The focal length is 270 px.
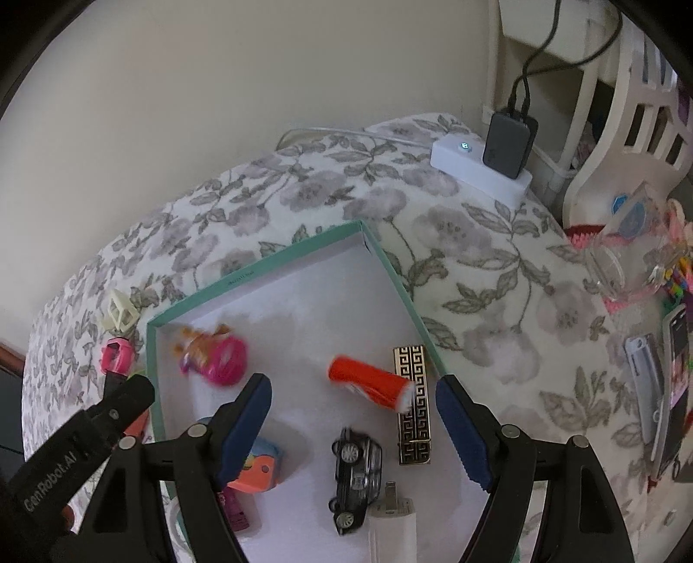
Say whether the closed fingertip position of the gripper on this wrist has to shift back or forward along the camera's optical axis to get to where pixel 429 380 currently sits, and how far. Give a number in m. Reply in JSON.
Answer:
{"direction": "forward", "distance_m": 0.038}

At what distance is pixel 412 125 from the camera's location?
32.0 centimetres

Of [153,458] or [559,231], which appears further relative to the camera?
[559,231]

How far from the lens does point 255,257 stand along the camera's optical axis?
0.25 meters

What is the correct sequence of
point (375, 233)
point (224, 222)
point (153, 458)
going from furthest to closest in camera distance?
point (224, 222) → point (375, 233) → point (153, 458)

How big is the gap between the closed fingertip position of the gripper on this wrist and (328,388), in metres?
0.06

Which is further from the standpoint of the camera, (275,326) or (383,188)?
(383,188)

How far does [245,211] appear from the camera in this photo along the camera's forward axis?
28.7 centimetres

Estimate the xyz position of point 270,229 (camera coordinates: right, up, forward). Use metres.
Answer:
(-0.085, 0.080, 0.266)

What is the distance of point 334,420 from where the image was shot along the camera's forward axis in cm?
17.5

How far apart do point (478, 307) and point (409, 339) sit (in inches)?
2.51

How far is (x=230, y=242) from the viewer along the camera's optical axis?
0.27 meters

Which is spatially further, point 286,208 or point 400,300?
point 286,208

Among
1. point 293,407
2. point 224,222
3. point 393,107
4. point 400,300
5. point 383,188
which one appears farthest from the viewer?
point 393,107

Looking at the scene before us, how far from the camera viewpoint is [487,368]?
0.17 m

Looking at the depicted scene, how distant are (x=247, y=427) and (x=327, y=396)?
105 millimetres

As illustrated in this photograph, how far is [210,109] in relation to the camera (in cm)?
26.8

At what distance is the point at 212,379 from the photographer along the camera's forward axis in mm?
172

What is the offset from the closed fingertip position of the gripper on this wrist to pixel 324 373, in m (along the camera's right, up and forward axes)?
(-0.021, -0.014, 0.061)

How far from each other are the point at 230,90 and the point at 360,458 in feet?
1.45

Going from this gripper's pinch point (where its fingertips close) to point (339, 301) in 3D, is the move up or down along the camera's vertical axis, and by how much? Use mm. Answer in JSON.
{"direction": "up", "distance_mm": 39}

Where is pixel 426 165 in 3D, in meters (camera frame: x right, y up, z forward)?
(0.089, 0.165, 0.275)

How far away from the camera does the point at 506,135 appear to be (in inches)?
7.00

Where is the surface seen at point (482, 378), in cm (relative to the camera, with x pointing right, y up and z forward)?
(9.6, -5.3, 17.2)

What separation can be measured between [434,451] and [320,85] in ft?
1.47

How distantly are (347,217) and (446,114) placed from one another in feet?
0.91

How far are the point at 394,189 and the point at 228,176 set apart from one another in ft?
0.81
